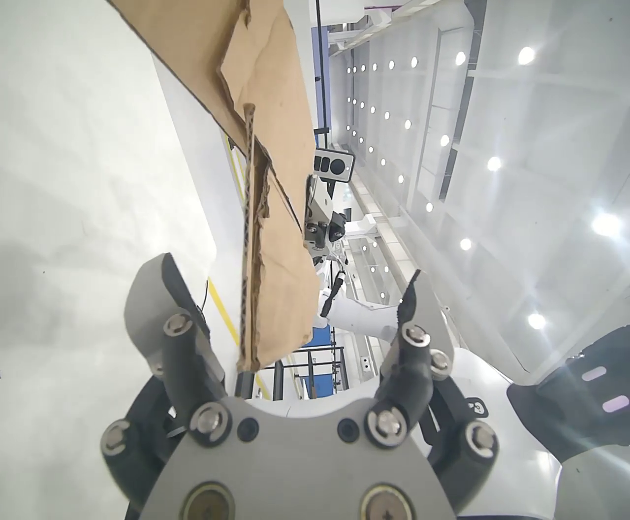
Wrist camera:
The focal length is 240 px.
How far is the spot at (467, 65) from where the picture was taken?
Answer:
12.2 feet.
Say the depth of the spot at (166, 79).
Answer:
5.2 feet.
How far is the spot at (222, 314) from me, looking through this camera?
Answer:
7.0 feet.
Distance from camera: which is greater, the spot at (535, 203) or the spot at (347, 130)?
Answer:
The spot at (347, 130).
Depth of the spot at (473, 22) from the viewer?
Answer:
11.2 feet.
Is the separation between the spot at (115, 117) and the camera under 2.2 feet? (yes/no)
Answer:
Yes.
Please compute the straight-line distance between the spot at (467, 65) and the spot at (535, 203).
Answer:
8.6 feet.
